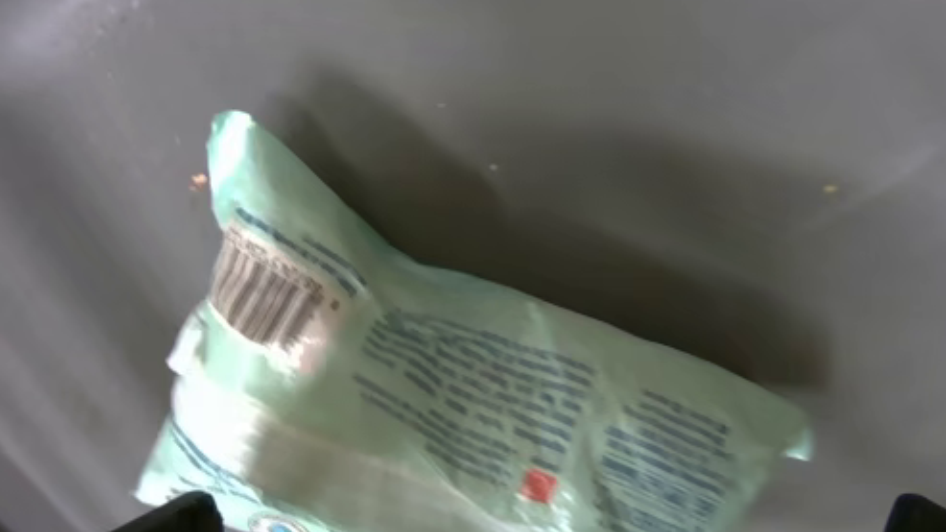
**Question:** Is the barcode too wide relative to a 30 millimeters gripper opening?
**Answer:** No

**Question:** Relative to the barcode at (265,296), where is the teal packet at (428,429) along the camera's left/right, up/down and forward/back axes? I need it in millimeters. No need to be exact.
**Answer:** 28 millimeters to the right, 24 millimeters down and 3 millimeters forward

